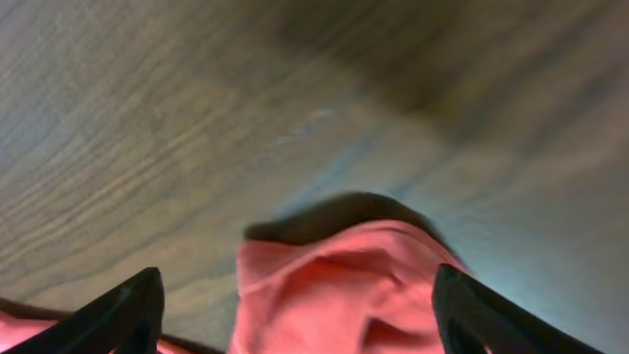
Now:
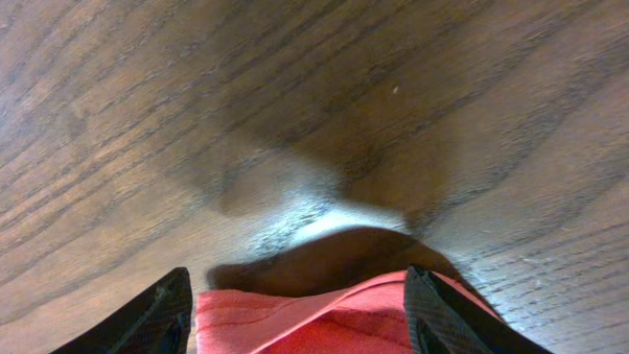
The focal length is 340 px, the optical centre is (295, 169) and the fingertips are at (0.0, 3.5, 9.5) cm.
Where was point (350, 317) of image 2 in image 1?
[345, 256]
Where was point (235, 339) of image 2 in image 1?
[264, 272]
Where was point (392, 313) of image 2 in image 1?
[377, 253]
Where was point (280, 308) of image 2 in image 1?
[296, 251]
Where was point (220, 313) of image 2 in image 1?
[254, 255]
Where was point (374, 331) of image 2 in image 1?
[364, 266]
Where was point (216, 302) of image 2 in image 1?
[251, 248]
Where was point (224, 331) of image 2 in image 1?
[256, 267]
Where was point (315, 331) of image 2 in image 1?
[318, 266]
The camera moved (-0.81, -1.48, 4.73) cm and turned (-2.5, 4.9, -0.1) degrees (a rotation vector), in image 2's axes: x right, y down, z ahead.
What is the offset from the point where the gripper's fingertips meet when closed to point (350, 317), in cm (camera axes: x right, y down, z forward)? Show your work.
Same point in image 1: (345, 256)
Lens distortion: small
Corrected for the turn = (345, 256) rotated by (2.5, -4.9, 0.1) degrees = (315, 240)
Parallax in y = 240 − 317 = -77 px
Pixels from centre = 240 − 169 = 71 px
Depth = (focal length × move down − pixels from centre × move ahead) ÷ parallax = (340 × (-1.48) − 71 × 4.73) ÷ (-77) = (-503.2 − 335.83) ÷ (-77) = -839.03 ÷ (-77) = 10.9 cm
Right of the camera = (x − centre x) × depth ÷ focal length = (350 − 295) × 10.9 ÷ 340 = 1.8 cm
Down from the camera = (y − centre y) × depth ÷ focal length = (317 − 169) × 10.9 ÷ 340 = 4.7 cm
Offset = (right, down, depth) − fingertips = (1.8, 4.7, 10.9) − (0.0, 3.5, 9.5) = (1.8, 1.2, 1.4) cm
Between the fingers? maybe
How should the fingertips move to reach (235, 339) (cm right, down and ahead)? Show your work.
Same point in image 1: (264, 272)
Lens distortion: small
Corrected for the turn = (264, 272) rotated by (2.5, -4.9, 0.1) degrees = (235, 257)
Parallax in y = 257 − 339 = -82 px
Pixels from centre = 257 − 169 = 88 px
Depth = (focal length × move down − pixels from centre × move ahead) ÷ parallax = (340 × (-1.48) − 88 × 4.73) ÷ (-82) = (-503.2 − 416.24) ÷ (-82) = -919.44 ÷ (-82) = 11.2 cm
Right of the camera = (x − centre x) × depth ÷ focal length = (235 − 295) × 11.2 ÷ 340 = -2.0 cm
Down from the camera = (y − centre y) × depth ÷ focal length = (339 − 169) × 11.2 ÷ 340 = 5.6 cm
Offset = (right, down, depth) − fingertips = (-2.0, 5.6, 11.2) − (0.0, 3.5, 9.5) = (-2.0, 2.1, 1.7) cm
Between the fingers? no
